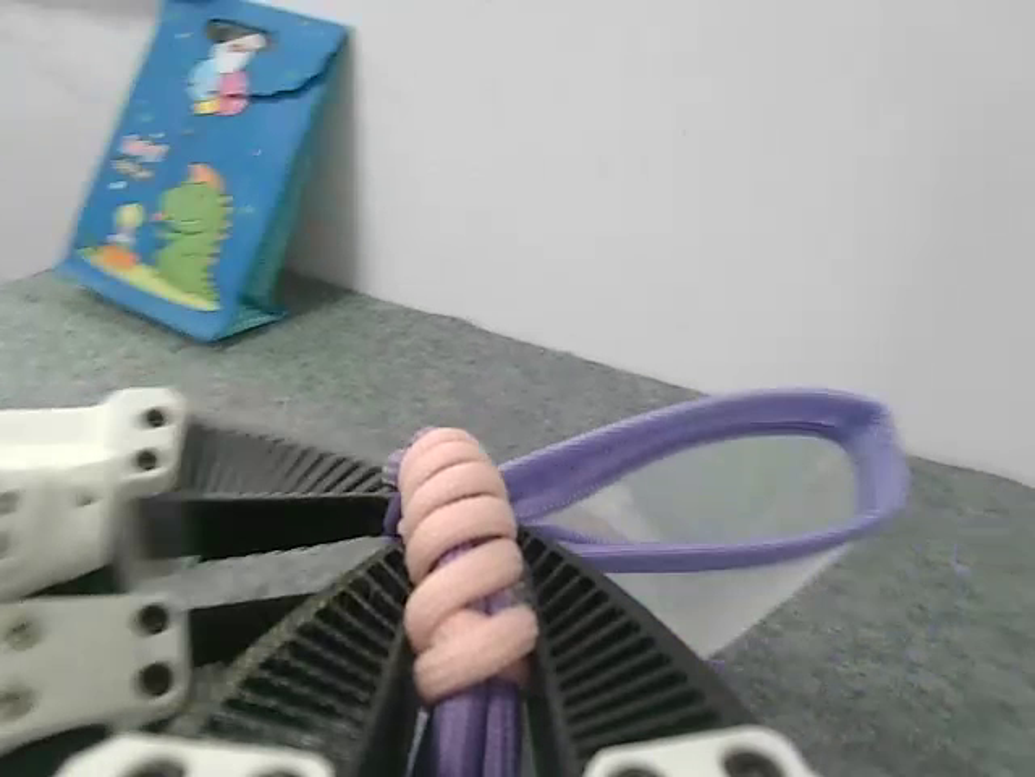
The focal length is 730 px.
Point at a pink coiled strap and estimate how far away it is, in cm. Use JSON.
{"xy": [450, 484], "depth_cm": 10.7}
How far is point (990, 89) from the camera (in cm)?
40.7
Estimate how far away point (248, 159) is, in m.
0.58
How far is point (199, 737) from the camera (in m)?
0.07
